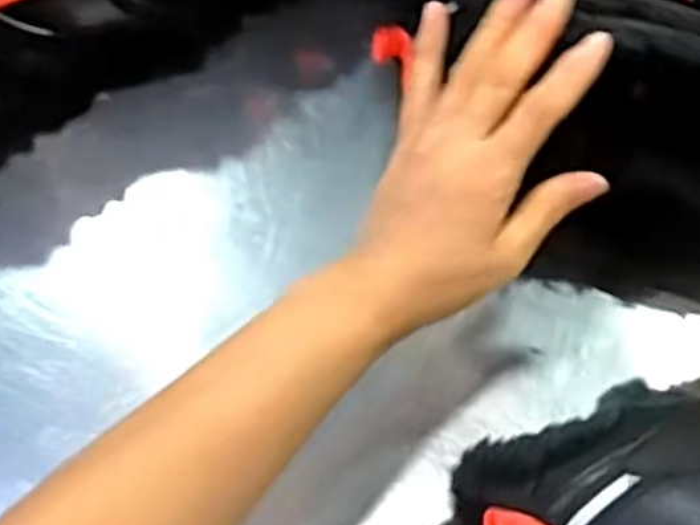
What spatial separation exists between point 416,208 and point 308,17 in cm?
29.5

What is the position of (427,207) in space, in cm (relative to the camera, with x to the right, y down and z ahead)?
(3.5, -2.4, 41.0)

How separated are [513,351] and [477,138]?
0.145 m

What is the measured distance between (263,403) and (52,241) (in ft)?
0.825

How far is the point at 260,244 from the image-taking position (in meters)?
0.595

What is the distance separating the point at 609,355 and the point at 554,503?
0.638ft

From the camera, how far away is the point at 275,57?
66.6cm

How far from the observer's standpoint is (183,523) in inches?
14.81

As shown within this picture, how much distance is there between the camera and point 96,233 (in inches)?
23.70

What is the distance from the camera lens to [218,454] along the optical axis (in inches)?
15.12

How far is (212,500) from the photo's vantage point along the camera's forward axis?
38.3cm

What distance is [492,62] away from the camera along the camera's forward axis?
0.418 meters

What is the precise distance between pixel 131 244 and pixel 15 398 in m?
0.106

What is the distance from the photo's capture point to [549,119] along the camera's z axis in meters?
0.401

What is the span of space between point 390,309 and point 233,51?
0.296 metres

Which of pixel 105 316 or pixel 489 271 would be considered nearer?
pixel 489 271

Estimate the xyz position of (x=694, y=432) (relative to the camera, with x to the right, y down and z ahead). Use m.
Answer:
(0.121, 0.060, 0.313)

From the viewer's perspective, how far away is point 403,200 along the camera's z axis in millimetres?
421

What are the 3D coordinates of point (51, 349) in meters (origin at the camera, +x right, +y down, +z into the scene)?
(-0.158, 0.048, 0.569)
